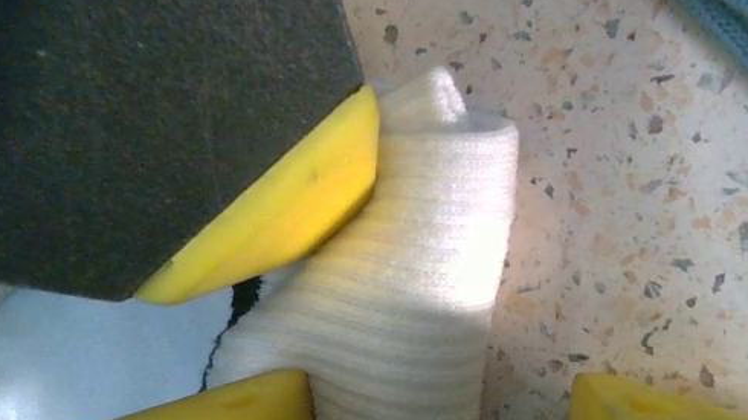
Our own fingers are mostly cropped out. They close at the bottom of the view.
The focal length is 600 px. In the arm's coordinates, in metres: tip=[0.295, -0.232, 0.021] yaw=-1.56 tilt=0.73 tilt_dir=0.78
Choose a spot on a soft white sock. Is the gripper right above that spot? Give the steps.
Soft white sock: at (385, 316)
Where the gripper would land: (438, 405)
Offset right in the picture: about -0.004 m
Offset up in the picture: about 0.015 m
Picture right, in the arm's axes = (cos(yaw), sin(yaw)) = (cos(-1.56), sin(-1.56)) = (0.011, -1.000)
Picture up, in the arm's axes = (-sin(yaw), cos(yaw)) = (1.000, 0.011)
Move = offset right * picture right + offset up * picture up = -0.004 * (0.011, -1.000) + 0.015 * (1.000, 0.011) = (0.015, 0.004) m
Target = tip + move = (0.295, -0.232) + (0.015, 0.004) = (0.310, -0.228) m
Distance to move = sqrt(0.015^2 + 0.004^2) = 0.016 m
Lined up (within 0.02 m)? 0.016 < 0.02, so yes
